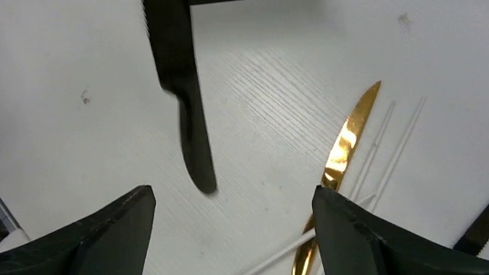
**After flipping this image so top swaps with bottom, is the gold knife at (347, 141) on the right or left?**
Right.

**Which of the black knife at (476, 237) or the gold knife at (347, 141) has the larger y coordinate if y increases upward in the image?**
The gold knife.

**Where should a robot be, right or left of the gold knife at (347, 141), to push it away from the side edge of the picture it's nearest?**
Right.

**Is the black knife at (476, 237) neither left of the centre nor in the exact middle of the photo?**
Yes.

